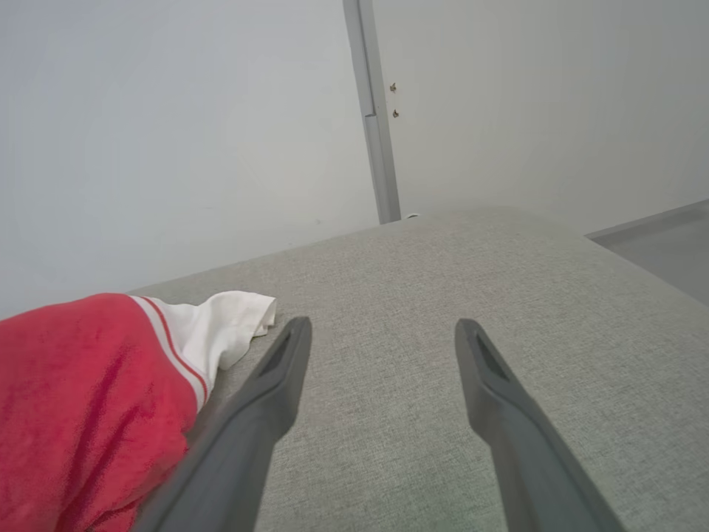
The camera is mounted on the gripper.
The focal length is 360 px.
Q1. i need the depth for the pale wall @ x=128, y=111
(Unit: centimetres) Use a full sentence.
A1. In this image, the depth of the pale wall @ x=128, y=111 is roughly 44.8 cm.

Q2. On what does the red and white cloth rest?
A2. On the grey surface.

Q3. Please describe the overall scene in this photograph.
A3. A grey, finely textured surface extends away from the camera towards pale walls or panels, which are divided by a grey vertical strip. A red and white fabric item lies on the left side of the surface. Two dark gripper fingers reach into the view from the bottom edge.

Q4. The point @ x=497, y=281 — depth, in centimetres? Use a full sentence.
A4. The point @ x=497, y=281 lies at roughly 27.5 cm from the camera.

Q5. I want to know how far the point @ x=54, y=383 is from the camera. (Unit: centimetres) Use a full sentence.
A5. In this image, the depth of the point @ x=54, y=383 is roughly 15.8 cm.

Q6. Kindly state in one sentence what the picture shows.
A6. The picture shows a gripper's two dark fingers above a grey surface, with a red and white cloth lying to the left and pale panels behind.

Q7. Would the spot at pixel x=535, y=417 be farther from the viewpoint than the spot at pixel x=145, y=206? Yes or no?
A7. no

